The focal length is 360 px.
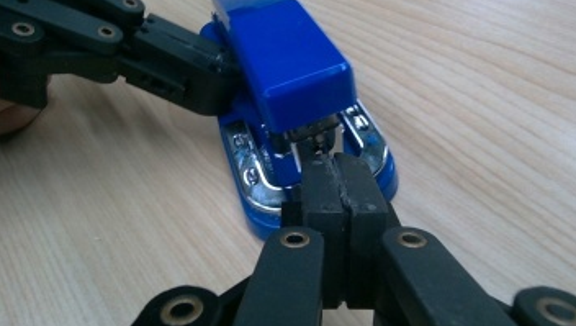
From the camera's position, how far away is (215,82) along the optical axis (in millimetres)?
131

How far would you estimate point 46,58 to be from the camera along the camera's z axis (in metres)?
0.113

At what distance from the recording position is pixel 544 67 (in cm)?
15.4

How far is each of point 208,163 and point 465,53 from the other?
13.1 centimetres

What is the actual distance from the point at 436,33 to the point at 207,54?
119mm

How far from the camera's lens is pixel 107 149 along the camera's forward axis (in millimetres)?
166

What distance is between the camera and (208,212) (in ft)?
0.454

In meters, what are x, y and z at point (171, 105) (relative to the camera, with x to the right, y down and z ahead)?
(-0.057, -0.028, 0.177)

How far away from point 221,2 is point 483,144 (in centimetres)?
11.1

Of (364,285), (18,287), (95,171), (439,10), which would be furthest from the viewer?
(439,10)

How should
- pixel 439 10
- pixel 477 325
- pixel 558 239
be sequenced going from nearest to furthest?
pixel 477 325
pixel 558 239
pixel 439 10

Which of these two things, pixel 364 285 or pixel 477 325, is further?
pixel 364 285

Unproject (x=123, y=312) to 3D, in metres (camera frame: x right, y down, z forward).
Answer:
(-0.055, 0.050, 0.121)

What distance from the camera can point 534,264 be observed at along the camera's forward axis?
0.107 metres

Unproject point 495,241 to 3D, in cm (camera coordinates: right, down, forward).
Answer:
(6.8, 2.6, 11.4)

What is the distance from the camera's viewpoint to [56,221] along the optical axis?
0.147 metres

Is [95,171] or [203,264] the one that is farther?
[95,171]

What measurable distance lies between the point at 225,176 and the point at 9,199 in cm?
9.6

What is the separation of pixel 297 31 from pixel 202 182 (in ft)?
0.264

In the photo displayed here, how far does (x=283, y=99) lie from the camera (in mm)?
88

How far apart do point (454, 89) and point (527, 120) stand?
0.032 m

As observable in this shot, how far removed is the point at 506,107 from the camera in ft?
0.474

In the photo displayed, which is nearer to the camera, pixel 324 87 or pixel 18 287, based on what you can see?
pixel 324 87
